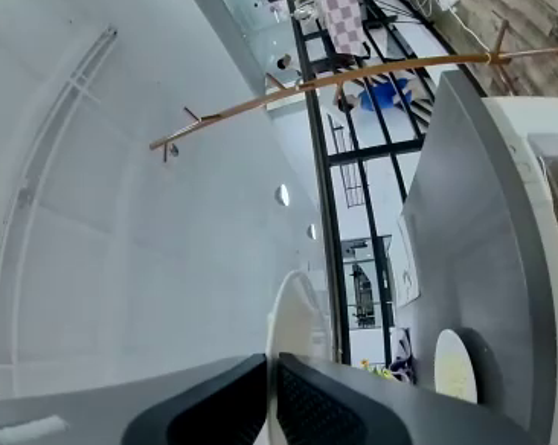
Camera-wise, the wooden coat stand located at 360,73 or the spot at 104,177, which is closer?
a. the wooden coat stand located at 360,73
b. the spot at 104,177
a. the wooden coat stand located at 360,73
From the camera's point of view, is the spot at 349,258 more than 4 m away?
a. Yes
b. No
a. Yes
Is it the spot at 352,188 or the spot at 145,98 that's closer to the camera?
a. the spot at 145,98
b. the spot at 352,188
a. the spot at 145,98
Compute the depth of the spot at 98,270 in camera coordinates.
a. 4.97 m
b. 2.23 m
c. 1.50 m
d. 3.33 m
b. 2.23 m
Taking 5 m as the threshold, is the spot at 107,229 beyond it from the camera?
a. No
b. Yes
a. No
